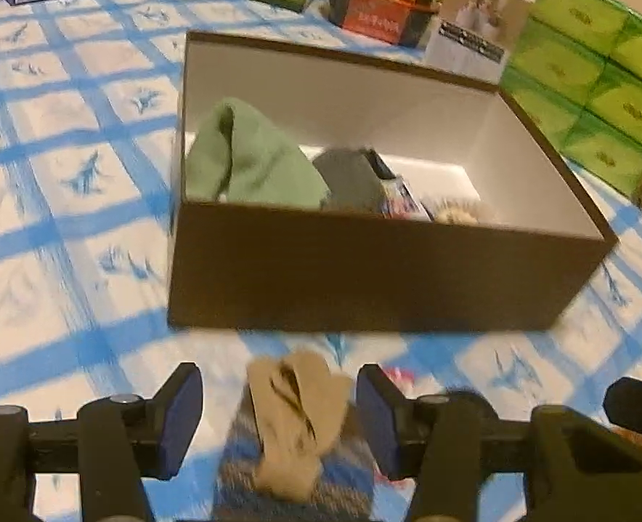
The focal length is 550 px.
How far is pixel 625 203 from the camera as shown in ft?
2.262

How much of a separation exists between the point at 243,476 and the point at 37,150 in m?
0.361

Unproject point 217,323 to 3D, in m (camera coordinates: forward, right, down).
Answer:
(0.372, -0.072, 0.044)

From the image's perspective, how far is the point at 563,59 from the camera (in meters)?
0.681

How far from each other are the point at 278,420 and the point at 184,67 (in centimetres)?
27.7

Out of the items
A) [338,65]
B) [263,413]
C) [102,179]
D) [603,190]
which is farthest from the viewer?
[603,190]

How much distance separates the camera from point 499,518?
0.327 meters

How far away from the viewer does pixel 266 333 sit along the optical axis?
0.387 meters

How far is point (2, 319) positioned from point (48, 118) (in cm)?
25.8

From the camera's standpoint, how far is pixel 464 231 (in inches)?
13.47

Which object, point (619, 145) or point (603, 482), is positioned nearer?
point (603, 482)

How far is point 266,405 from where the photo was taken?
31.3 cm

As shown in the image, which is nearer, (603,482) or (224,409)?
(603,482)

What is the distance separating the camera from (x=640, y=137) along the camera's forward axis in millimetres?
672

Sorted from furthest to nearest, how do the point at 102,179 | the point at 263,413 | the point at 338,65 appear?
1. the point at 338,65
2. the point at 102,179
3. the point at 263,413

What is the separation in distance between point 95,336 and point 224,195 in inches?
6.72

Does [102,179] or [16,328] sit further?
[102,179]

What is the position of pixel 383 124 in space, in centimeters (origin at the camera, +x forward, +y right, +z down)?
(56.3, 6.8, -14.4)

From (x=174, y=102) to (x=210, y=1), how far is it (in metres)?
0.366

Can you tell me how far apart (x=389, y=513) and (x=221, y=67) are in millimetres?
401

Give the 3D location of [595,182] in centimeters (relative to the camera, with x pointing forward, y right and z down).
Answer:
(70.0, 39.6, -10.8)

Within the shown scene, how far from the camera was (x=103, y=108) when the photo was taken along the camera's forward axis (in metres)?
0.530

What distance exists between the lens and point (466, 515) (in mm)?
63
